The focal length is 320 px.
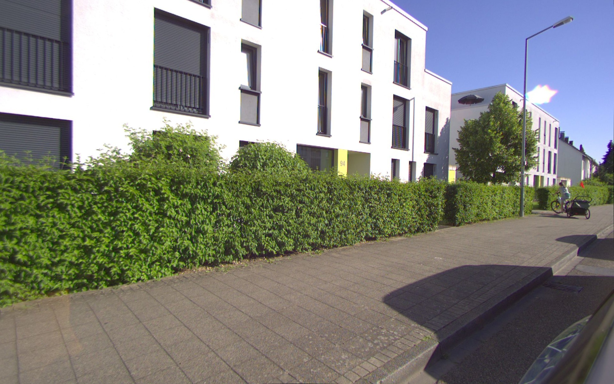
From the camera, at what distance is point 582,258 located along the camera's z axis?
7.19 metres

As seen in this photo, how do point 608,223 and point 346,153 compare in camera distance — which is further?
point 608,223

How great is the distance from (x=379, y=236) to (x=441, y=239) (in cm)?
153

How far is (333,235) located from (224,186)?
2761 millimetres

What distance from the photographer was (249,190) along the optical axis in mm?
5346

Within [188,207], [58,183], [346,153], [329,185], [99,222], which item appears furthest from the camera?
[346,153]

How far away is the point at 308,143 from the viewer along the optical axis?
36.3ft

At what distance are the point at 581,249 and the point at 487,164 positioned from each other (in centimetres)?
976

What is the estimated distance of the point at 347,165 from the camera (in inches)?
488

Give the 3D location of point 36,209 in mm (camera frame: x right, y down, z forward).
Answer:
(-2999, 225, 3574)

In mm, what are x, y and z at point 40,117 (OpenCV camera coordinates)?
(-5310, -1387, 6434)

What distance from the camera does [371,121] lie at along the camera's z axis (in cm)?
1334

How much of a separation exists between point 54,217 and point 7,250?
507mm

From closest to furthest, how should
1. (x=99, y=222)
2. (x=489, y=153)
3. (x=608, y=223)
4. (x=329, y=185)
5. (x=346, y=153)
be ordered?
1. (x=99, y=222)
2. (x=329, y=185)
3. (x=346, y=153)
4. (x=608, y=223)
5. (x=489, y=153)

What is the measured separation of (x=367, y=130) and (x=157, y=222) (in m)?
10.4

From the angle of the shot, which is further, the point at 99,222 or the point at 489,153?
the point at 489,153

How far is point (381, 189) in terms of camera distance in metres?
7.67

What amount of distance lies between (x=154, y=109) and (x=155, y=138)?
257cm

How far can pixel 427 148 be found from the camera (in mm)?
16850

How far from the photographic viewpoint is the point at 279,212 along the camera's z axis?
581 cm

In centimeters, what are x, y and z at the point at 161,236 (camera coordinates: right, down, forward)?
(-193, 64, 433)

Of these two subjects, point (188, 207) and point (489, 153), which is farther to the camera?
point (489, 153)

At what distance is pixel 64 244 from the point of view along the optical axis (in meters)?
3.70
